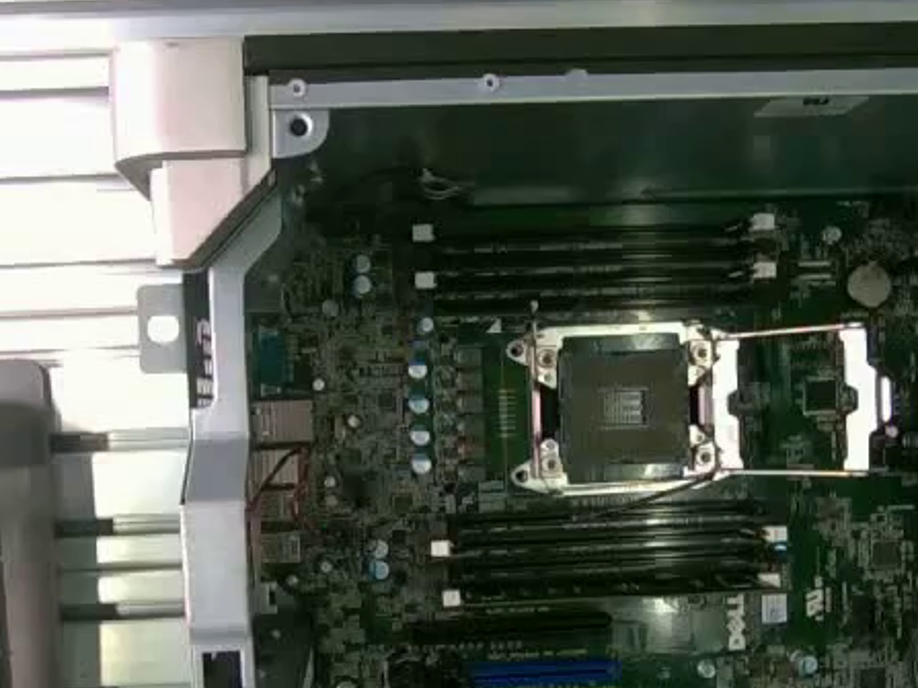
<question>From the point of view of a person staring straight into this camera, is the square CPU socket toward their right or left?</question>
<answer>left</answer>
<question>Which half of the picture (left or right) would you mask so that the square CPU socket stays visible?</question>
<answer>left</answer>
